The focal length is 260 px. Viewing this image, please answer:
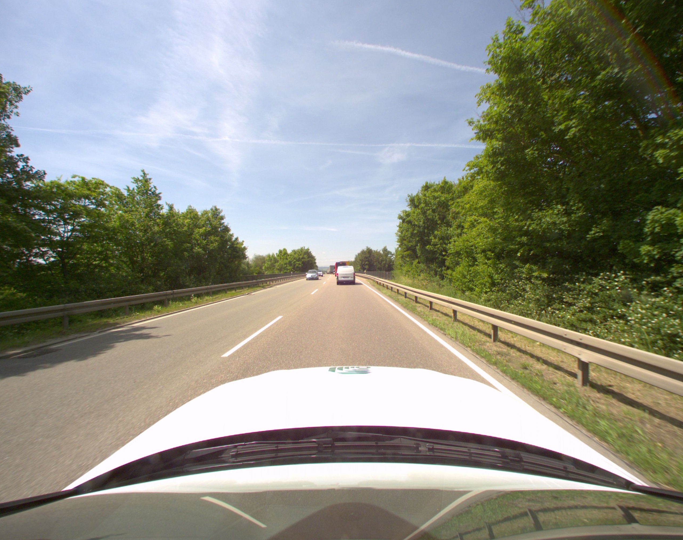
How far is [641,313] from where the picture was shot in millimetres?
4729

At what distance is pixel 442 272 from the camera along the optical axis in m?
14.9

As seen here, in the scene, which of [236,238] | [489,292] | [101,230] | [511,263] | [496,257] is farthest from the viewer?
[236,238]

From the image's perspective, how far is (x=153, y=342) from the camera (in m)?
5.80

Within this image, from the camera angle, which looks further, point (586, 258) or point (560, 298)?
point (560, 298)

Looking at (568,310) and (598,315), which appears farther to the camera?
(568,310)

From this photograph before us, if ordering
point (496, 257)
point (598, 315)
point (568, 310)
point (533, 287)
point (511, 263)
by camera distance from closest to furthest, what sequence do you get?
1. point (598, 315)
2. point (568, 310)
3. point (533, 287)
4. point (511, 263)
5. point (496, 257)

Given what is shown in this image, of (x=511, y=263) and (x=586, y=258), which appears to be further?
(x=511, y=263)

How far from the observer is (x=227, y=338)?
5.96m

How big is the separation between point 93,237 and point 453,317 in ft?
49.6

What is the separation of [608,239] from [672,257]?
139cm

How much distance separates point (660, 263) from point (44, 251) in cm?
2065

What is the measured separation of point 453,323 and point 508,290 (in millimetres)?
4046

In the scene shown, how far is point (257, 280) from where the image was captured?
81.0ft

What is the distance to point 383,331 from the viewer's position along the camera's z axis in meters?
6.35

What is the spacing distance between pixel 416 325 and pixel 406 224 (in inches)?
516

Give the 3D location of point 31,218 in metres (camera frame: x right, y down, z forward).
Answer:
(-11.78, -1.94, 10.09)

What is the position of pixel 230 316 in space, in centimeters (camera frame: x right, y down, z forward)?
(-380, 157, 900)

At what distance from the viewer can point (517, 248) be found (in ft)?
27.9

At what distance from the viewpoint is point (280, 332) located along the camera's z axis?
6.44 m

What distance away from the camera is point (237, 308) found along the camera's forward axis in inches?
430

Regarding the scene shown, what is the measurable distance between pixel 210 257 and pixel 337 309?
17.0m

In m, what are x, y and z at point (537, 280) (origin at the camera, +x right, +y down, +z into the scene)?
(5.88, 0.33, 7.67)
